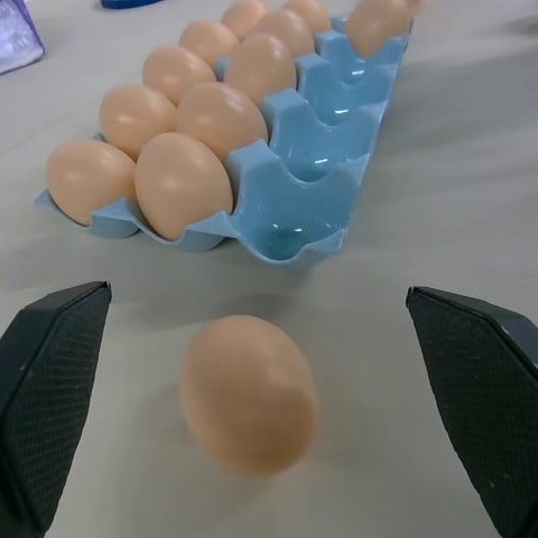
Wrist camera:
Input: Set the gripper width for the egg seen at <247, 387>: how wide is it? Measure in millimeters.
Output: 37 millimeters
